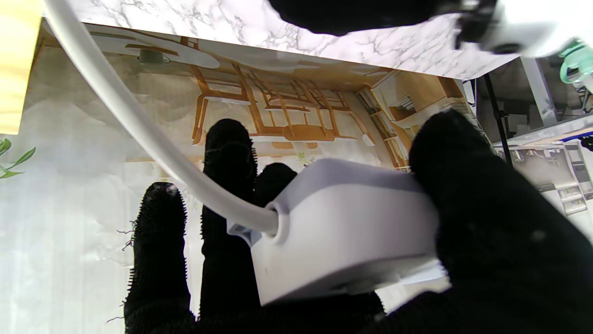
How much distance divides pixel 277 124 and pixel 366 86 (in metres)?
0.552

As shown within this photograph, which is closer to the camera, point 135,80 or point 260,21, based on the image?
point 260,21

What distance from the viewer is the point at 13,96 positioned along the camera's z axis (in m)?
0.217

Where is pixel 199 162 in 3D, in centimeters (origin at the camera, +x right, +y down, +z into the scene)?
(-21.1, -1.8, 59.4)

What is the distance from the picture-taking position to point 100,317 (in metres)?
0.430

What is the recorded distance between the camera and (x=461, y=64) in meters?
0.646

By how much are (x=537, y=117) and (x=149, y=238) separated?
301.0 cm

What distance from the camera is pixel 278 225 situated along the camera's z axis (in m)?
0.083

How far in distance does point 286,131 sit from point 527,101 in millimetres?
2646

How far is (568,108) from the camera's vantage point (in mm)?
1834

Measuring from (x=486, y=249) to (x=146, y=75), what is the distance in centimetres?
75.4

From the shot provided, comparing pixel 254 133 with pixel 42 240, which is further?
pixel 254 133

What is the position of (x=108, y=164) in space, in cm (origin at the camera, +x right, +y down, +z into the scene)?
(-37.5, -1.1, 51.9)

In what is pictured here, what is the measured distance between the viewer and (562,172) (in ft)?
7.940

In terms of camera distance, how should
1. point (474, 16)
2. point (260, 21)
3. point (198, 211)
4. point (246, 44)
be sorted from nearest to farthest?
1. point (474, 16)
2. point (260, 21)
3. point (246, 44)
4. point (198, 211)

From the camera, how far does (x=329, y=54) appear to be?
534mm

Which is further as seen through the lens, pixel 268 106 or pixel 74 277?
pixel 268 106

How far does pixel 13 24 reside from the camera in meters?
0.147

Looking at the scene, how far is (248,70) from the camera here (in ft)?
2.651

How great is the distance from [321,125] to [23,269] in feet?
2.436

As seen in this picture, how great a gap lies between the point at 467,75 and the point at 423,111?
48.0 centimetres

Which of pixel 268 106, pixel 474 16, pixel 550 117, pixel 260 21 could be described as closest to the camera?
pixel 474 16

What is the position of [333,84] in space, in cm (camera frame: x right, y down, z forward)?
(17.2, -33.4, 99.6)
